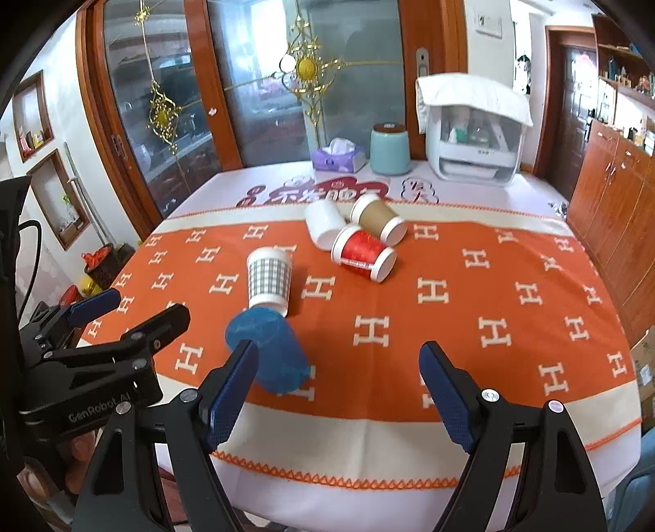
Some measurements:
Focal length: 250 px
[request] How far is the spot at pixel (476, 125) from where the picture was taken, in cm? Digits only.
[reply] 60.3
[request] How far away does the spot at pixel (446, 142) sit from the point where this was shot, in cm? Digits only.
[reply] 64.7
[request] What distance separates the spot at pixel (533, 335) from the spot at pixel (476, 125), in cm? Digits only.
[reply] 65.7
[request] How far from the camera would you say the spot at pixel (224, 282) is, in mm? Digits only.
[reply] 476
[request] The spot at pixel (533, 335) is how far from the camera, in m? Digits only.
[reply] 0.335
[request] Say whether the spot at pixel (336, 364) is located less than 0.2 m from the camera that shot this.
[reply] No.
